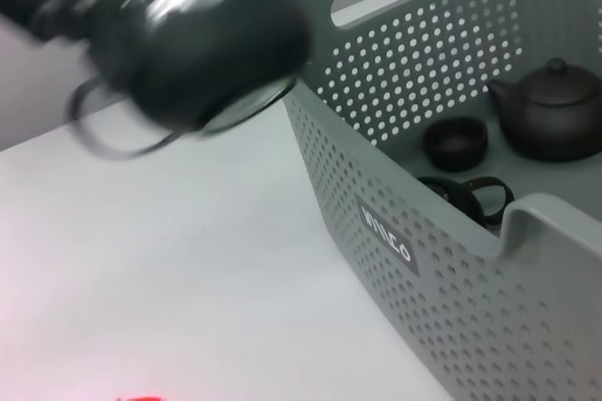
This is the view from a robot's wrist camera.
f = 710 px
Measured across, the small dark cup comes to 4.7 centimetres.
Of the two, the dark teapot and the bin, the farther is the dark teapot.
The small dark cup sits 53.4 centimetres from the camera.
